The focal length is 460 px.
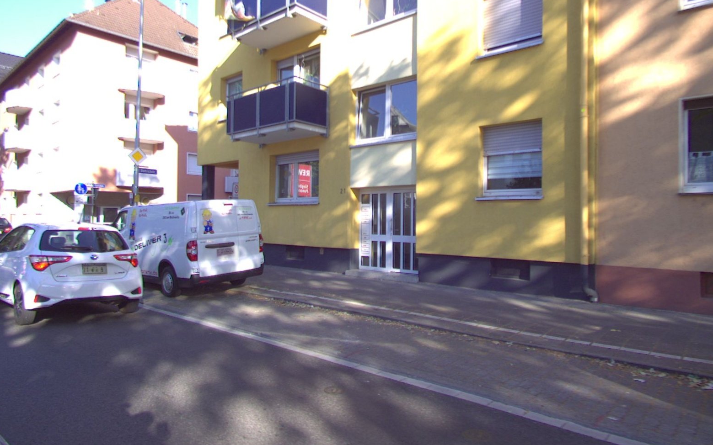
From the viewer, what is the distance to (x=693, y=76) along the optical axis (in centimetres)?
706

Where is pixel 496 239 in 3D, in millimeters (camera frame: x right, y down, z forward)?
(2718, 312, 8954)

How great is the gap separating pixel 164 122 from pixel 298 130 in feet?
66.3

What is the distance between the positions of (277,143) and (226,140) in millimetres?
2711

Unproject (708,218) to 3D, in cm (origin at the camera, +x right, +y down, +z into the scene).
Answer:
(526, -6, 693)

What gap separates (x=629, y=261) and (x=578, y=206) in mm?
1169

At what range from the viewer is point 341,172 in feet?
38.1

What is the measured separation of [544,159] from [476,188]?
1400 millimetres

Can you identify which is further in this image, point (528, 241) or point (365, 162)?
point (365, 162)

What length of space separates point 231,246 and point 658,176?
25.0 ft

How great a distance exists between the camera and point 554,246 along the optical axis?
8232 mm

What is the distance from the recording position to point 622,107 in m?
7.62

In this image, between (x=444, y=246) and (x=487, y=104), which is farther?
(x=444, y=246)

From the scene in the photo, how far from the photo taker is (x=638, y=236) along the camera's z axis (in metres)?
7.52

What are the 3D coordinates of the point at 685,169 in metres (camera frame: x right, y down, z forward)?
(5.10, -0.80, 7.14)

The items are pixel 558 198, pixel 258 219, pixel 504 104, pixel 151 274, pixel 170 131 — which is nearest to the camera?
pixel 151 274

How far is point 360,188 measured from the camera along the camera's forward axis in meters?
11.8

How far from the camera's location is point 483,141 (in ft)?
30.6

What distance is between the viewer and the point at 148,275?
22.6 ft

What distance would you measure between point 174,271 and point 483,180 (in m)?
6.38

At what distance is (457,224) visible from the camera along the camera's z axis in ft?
31.1

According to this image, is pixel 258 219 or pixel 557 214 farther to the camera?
pixel 258 219

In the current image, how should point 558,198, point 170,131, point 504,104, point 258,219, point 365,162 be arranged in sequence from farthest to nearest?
point 170,131
point 365,162
point 258,219
point 504,104
point 558,198
